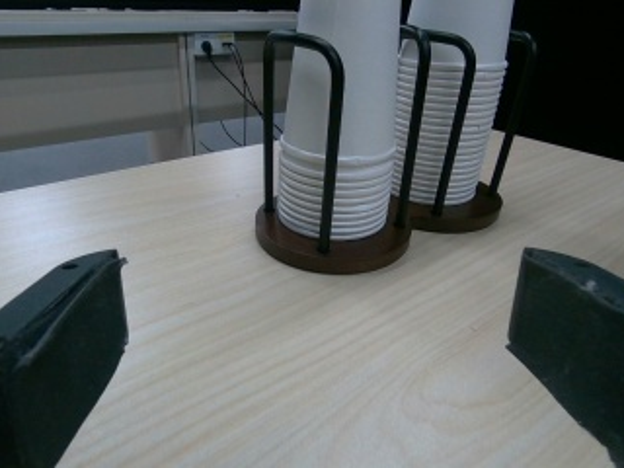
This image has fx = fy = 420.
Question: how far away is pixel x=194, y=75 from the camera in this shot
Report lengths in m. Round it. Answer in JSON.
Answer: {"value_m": 1.51}

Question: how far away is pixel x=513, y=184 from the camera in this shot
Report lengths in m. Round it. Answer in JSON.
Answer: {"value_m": 0.41}

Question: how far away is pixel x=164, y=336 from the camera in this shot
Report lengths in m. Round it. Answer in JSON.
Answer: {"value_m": 0.20}

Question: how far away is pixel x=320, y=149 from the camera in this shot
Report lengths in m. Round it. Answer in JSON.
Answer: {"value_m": 0.24}

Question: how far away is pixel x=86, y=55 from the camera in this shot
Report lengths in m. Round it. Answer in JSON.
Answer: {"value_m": 1.28}

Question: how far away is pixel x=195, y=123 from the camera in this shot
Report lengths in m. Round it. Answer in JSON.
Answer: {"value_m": 1.59}

